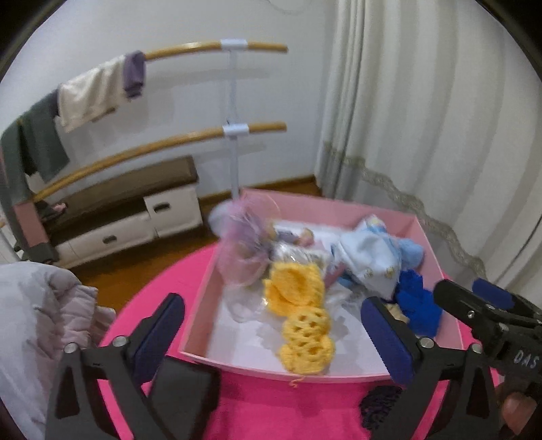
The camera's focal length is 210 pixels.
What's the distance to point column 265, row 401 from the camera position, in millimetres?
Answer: Somewhere near 159 millimetres.
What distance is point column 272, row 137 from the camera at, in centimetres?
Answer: Estimated at 135.4 centimetres.
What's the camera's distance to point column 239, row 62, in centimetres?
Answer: Close to 89.9 centimetres.
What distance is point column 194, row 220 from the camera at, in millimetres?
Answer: About 1125 millimetres from the camera.
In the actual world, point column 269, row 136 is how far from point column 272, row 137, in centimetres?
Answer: roughly 2.3 centimetres
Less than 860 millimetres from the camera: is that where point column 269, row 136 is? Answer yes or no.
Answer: No.
